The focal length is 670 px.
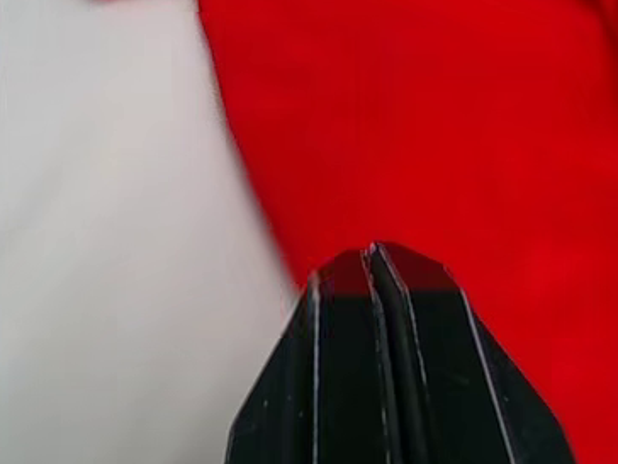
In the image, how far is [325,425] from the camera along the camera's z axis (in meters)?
0.06

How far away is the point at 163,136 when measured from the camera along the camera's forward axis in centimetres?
20.5

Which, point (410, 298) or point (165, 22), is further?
point (165, 22)

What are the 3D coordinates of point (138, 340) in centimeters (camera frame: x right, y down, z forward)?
(-4.1, 2.6, 16.6)

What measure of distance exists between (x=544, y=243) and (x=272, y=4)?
0.13m

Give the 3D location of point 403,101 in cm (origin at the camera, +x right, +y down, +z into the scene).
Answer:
(3.1, -4.3, 21.8)

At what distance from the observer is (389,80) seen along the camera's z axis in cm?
22.4

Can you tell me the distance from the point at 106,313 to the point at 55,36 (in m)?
0.11

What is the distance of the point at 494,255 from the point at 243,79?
9.9 cm

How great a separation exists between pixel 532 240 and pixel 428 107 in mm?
58

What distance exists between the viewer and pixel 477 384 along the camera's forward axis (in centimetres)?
6.5

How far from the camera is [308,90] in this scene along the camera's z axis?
0.22m

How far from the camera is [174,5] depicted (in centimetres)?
24.2

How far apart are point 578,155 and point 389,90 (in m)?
0.06

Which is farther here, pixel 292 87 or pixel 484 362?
pixel 292 87

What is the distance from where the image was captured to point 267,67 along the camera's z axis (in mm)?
223

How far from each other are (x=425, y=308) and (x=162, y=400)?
0.334ft

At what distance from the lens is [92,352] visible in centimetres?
16.4

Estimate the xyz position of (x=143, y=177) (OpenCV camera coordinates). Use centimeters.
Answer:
(-4.8, -1.6, 19.5)

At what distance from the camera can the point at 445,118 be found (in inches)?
8.43

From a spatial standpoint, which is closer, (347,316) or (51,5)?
(347,316)

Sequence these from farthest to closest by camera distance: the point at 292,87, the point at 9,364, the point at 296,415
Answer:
1. the point at 292,87
2. the point at 9,364
3. the point at 296,415

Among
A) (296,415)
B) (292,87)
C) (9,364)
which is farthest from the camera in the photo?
(292,87)
